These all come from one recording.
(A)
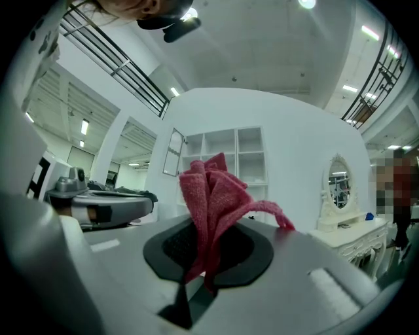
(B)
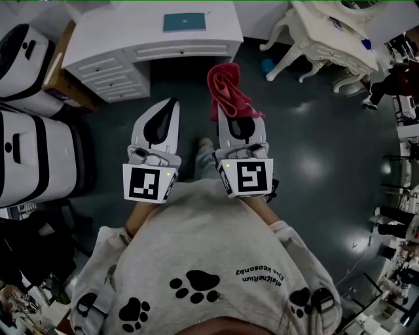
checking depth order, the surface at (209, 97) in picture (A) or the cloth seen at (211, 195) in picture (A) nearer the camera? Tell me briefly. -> Should be the cloth seen at (211, 195) in picture (A).
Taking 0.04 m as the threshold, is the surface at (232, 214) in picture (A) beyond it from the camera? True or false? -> True
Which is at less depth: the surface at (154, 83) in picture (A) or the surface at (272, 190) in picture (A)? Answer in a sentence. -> It looks like the surface at (272, 190) in picture (A) is nearer.
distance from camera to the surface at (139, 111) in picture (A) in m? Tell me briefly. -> Around 1.70 m.
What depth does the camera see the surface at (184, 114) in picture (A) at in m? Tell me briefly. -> About 1.95 m.
